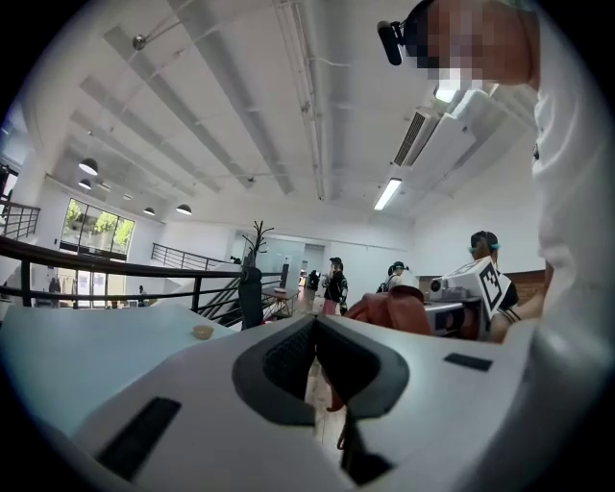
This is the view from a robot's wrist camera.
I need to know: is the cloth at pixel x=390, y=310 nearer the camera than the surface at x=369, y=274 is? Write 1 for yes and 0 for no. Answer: 1
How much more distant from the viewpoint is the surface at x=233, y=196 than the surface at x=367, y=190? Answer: Depth difference is 1.47 m.
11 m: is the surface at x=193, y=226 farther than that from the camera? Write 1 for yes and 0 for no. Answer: 0
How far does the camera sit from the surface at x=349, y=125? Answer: It's 1.94 m away.
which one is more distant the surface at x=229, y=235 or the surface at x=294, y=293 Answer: It's the surface at x=229, y=235.
